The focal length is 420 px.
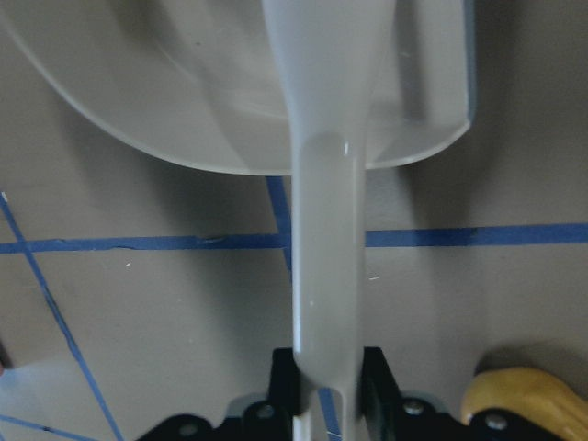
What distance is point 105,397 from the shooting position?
39.7cm

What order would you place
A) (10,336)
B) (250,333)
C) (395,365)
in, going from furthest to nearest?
(10,336), (250,333), (395,365)

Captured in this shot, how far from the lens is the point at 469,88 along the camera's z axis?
178mm

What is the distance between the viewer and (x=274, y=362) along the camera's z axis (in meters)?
0.145

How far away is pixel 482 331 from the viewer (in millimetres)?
226

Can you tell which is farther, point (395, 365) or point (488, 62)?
point (395, 365)

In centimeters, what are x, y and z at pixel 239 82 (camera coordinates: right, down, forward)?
(-3.0, -6.7, 21.1)

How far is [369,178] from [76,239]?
0.226 metres

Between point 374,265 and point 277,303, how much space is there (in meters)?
0.073

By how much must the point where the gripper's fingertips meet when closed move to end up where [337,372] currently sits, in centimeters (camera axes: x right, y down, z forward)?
(0.1, -1.1, -2.5)

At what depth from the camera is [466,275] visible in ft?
0.705

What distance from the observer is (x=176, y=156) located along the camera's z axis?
17.9 cm

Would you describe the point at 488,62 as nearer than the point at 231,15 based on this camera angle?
Yes

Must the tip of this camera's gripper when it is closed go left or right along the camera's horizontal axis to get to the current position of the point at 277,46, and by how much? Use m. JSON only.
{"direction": "left", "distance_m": 0.018}

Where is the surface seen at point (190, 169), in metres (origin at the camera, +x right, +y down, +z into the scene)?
(-0.064, -0.028, 0.249)

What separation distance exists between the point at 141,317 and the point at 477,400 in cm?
24.0

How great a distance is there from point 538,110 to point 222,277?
0.199m

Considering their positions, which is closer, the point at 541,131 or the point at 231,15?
the point at 541,131

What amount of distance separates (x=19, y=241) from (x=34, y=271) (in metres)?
0.029

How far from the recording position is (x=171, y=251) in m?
0.284

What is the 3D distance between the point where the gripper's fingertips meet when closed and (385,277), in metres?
0.086

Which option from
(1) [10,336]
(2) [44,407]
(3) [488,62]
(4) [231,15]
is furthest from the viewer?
(2) [44,407]

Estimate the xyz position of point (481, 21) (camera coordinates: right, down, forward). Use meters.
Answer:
(0.072, -0.077, 0.166)

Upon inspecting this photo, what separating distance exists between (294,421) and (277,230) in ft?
0.405

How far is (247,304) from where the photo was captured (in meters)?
0.279

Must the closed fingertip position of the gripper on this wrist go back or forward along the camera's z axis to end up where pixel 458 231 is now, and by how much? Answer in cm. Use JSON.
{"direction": "forward", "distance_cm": 4.7}

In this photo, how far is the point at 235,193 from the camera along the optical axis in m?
0.244
